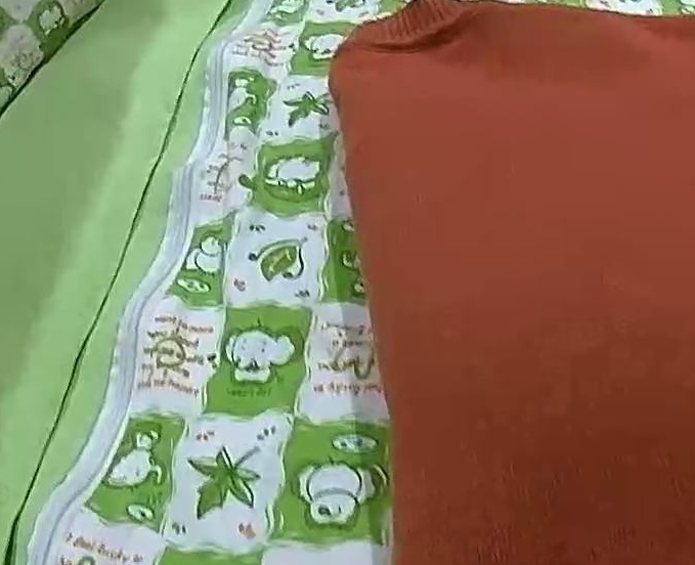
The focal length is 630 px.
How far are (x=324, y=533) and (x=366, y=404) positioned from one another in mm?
49

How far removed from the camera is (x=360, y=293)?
25.3 centimetres

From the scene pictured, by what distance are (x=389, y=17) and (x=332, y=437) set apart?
0.21m

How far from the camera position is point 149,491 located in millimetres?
214

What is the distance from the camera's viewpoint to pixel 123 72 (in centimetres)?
39.4

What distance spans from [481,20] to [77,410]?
0.822 ft

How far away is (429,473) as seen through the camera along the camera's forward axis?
0.518 feet

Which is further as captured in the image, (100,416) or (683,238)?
(100,416)

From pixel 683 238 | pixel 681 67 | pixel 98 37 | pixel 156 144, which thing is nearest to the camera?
pixel 683 238

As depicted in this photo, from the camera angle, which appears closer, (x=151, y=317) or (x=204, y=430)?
(x=204, y=430)

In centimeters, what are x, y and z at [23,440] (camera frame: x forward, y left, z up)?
(24.0, 14.0, -6.0)

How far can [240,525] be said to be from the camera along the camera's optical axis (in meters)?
0.20

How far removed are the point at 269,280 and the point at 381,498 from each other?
0.11m

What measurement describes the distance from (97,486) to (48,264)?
0.14 m

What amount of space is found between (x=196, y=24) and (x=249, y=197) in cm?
18.2

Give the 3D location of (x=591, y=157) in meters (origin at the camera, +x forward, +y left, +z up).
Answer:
(0.218, -0.087, 0.049)

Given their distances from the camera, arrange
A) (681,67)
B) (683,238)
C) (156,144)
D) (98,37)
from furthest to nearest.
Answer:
(98,37) → (156,144) → (681,67) → (683,238)

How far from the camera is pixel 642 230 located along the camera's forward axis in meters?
0.19

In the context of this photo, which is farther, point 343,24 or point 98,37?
point 98,37

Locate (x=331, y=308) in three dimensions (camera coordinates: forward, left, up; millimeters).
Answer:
(250, 6, -10)

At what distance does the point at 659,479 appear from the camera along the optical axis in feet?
0.47

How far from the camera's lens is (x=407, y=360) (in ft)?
0.58

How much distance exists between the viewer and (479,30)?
281 mm
